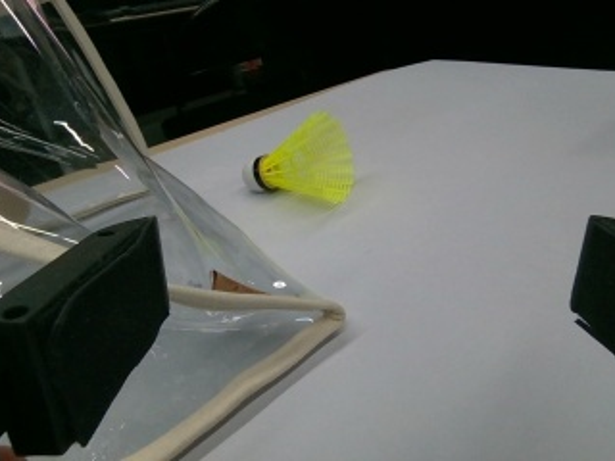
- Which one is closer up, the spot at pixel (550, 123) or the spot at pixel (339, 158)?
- the spot at pixel (339, 158)
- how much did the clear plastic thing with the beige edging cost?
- i can't tell its price from the photo.
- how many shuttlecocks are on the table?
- there's just one shuttlecock.
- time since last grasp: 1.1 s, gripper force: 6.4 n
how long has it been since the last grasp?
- 1.1 s
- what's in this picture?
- a neon yellow shuttlecock lies on a white table next to a clear plastic bag with beige trim, with black gripper fingers at the left and right edges.
